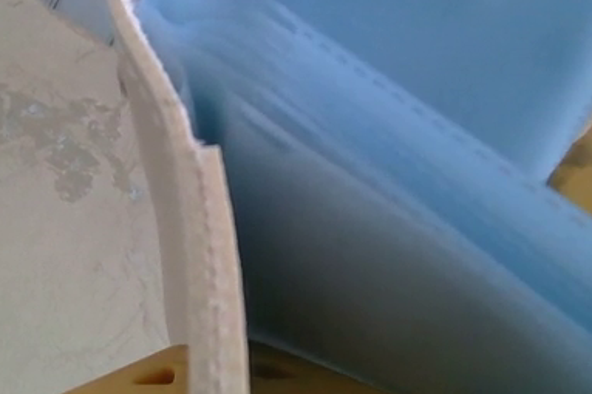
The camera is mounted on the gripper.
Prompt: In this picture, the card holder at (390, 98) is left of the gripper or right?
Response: That's right.

